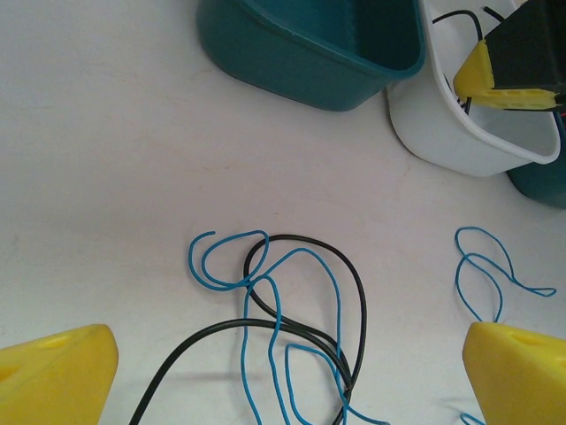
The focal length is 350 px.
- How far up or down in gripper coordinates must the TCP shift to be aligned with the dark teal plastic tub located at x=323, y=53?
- up 6.8 centimetres
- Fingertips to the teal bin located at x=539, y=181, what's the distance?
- 37.2 centimetres
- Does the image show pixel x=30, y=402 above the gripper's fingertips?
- no
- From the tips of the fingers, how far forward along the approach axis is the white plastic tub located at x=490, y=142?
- 18.7 centimetres
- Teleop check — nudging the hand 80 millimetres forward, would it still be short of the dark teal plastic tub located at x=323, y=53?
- yes
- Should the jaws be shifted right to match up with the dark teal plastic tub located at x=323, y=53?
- yes
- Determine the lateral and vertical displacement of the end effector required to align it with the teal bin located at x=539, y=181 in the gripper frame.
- right 25.8 centimetres, down 5.2 centimetres
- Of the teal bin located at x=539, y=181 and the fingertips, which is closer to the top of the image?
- the teal bin located at x=539, y=181
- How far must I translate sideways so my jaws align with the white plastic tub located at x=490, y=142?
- right 15.2 centimetres
